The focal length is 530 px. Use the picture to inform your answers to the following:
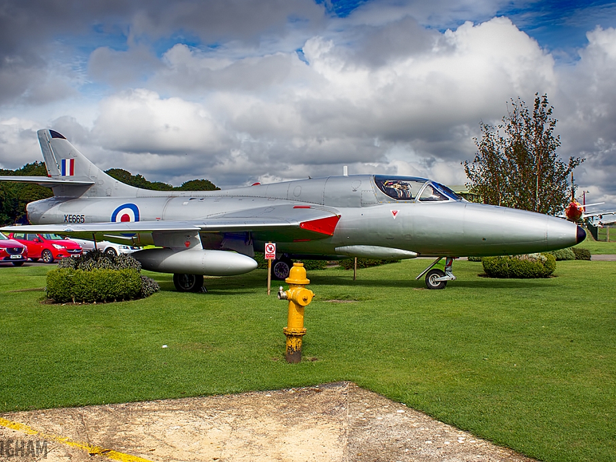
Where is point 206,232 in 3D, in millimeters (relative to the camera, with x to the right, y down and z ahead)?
(-2607, 36, 13622)

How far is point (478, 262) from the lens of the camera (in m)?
25.6

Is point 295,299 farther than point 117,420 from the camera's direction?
Yes

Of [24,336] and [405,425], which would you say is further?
[24,336]

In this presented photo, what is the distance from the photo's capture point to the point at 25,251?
2330cm

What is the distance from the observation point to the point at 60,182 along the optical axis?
16.9 meters

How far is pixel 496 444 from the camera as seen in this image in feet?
13.9

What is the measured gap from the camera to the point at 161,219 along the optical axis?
1549 cm

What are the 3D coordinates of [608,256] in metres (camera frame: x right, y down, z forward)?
(16.60, 1.42, 29.85)

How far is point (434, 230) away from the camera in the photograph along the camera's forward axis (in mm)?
12581

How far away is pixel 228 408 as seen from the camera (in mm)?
4999

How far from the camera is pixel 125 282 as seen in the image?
11.5m

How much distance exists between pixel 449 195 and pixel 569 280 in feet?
17.9

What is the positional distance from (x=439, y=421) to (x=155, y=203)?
12.9 m

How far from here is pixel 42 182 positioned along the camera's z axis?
53.7 ft

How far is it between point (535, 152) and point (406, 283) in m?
9.11

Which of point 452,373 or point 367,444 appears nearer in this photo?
point 367,444

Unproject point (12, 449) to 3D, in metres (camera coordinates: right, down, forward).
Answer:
(-2.26, 1.67, 4.03)

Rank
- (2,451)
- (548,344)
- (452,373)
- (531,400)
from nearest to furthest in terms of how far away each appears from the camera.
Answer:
(2,451) < (531,400) < (452,373) < (548,344)

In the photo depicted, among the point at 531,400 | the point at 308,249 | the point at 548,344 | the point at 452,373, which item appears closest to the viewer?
the point at 531,400

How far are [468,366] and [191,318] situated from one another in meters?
5.10

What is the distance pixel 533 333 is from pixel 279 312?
441 cm

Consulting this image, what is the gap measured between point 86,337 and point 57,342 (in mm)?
453
